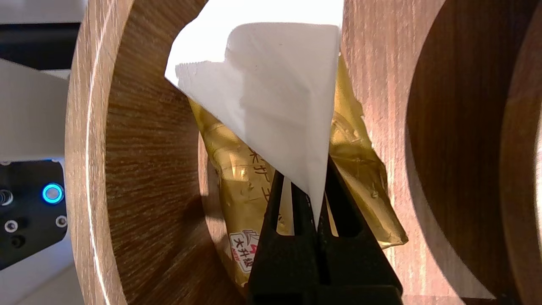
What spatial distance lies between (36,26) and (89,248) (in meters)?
0.188

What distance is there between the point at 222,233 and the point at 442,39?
0.208m

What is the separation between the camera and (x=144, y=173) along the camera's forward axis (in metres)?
0.146

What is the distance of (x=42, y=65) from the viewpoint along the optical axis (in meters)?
0.202

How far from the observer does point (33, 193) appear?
23.2 cm

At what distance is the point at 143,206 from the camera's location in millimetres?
143

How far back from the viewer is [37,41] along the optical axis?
198 mm

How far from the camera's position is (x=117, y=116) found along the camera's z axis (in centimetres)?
12.6

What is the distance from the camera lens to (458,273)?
0.185 m

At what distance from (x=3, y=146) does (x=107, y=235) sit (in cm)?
6.4

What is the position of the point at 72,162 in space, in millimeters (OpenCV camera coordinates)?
(-86, 4, 116)

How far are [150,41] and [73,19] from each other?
0.397 ft

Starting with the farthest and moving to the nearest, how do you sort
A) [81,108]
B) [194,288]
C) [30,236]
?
[30,236]
[194,288]
[81,108]

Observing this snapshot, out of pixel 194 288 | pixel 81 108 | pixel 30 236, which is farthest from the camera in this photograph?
pixel 30 236

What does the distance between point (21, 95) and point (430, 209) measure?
24.7 centimetres

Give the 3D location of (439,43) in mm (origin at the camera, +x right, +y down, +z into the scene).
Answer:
(113, -75, 183)

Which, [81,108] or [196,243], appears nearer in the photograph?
[81,108]

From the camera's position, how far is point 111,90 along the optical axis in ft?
0.396

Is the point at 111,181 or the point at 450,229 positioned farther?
the point at 450,229

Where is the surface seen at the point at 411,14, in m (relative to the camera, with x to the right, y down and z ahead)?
(0.095, -0.095, 0.185)

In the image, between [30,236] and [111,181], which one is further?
[30,236]

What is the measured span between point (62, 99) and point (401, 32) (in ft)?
0.707

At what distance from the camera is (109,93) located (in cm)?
12.0
